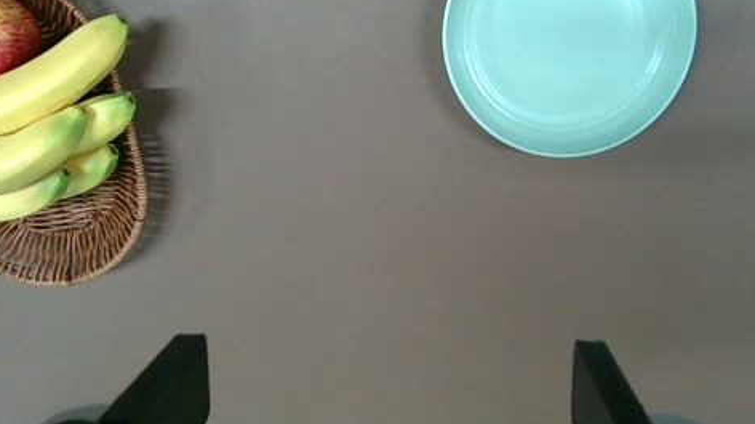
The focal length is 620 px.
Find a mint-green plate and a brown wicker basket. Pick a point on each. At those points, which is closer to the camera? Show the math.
Mint-green plate: at (570, 21), depth: about 50.1 cm
Brown wicker basket: at (75, 239), depth: about 56.3 cm
Depths: 50.1 < 56.3
Closer: mint-green plate
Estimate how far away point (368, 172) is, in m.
0.548
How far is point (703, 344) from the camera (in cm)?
58.2
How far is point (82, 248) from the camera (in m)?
0.560
